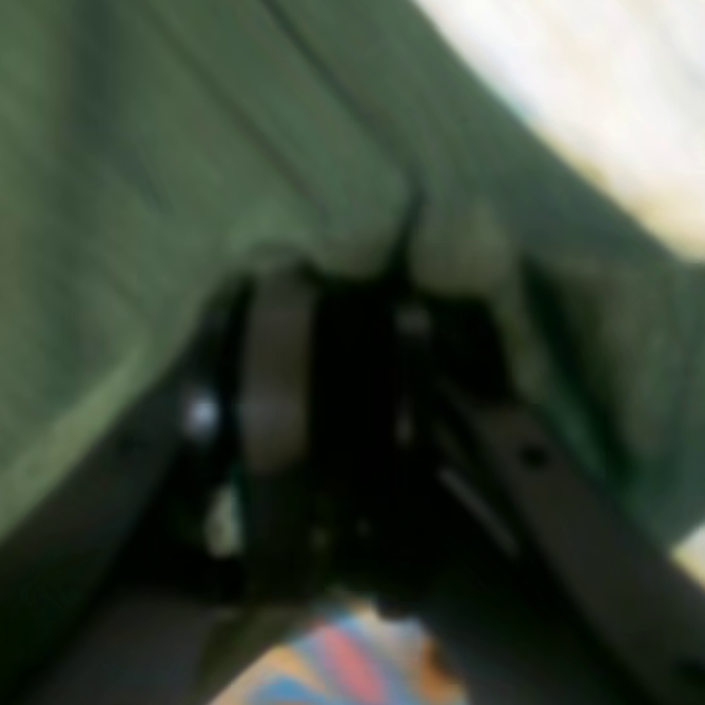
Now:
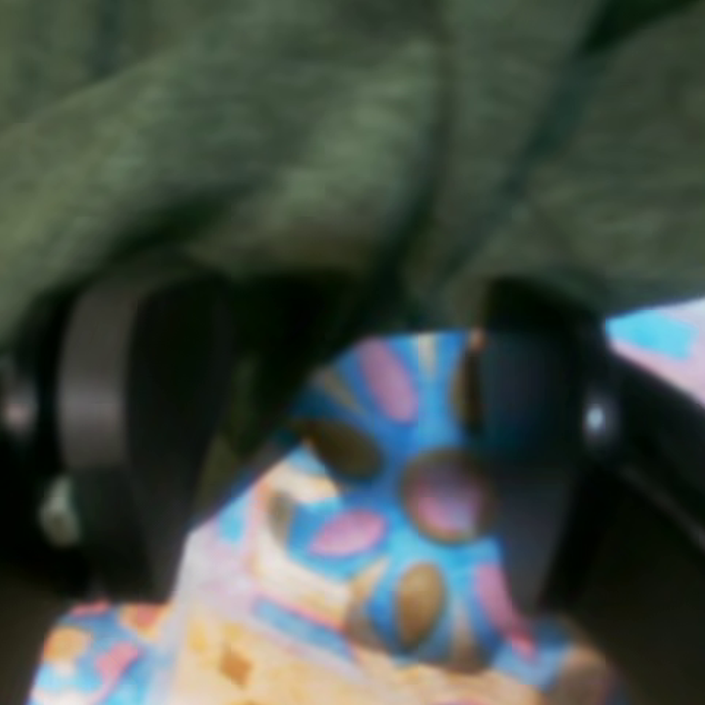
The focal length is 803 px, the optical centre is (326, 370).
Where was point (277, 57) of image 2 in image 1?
hidden
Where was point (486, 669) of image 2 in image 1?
out of view
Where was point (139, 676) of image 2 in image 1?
out of view
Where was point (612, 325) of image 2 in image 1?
hidden
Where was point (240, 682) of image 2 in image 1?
out of view
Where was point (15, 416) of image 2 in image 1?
on the gripper
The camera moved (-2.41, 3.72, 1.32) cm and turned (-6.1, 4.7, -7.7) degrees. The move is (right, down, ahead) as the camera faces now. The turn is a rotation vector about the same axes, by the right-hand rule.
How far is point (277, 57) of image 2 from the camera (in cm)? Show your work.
Same point in image 1: hidden, so can't triangulate
Depth by eye ≈ 11.7 cm
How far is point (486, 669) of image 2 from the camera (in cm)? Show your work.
Same point in image 1: out of view, so can't triangulate
Depth by eye ≈ 14.4 cm
